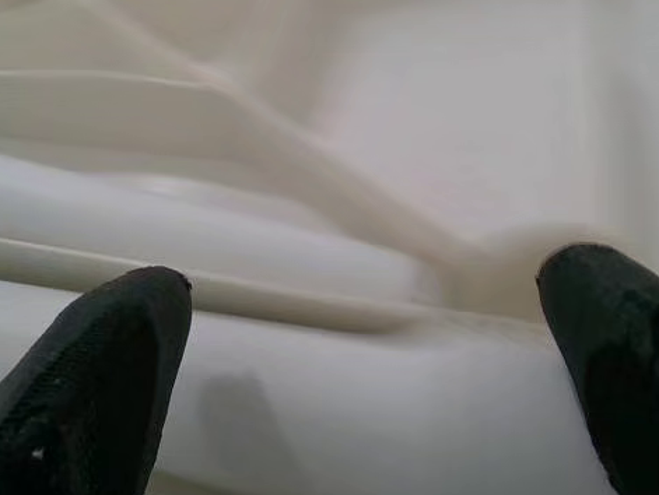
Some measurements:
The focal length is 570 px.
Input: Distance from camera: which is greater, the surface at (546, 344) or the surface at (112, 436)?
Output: surface at (546, 344)
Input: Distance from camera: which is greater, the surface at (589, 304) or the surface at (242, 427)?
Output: surface at (242, 427)
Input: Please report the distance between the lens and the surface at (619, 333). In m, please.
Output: 0.077
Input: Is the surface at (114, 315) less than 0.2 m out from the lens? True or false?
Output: True
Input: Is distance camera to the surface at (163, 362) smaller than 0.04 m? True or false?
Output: False
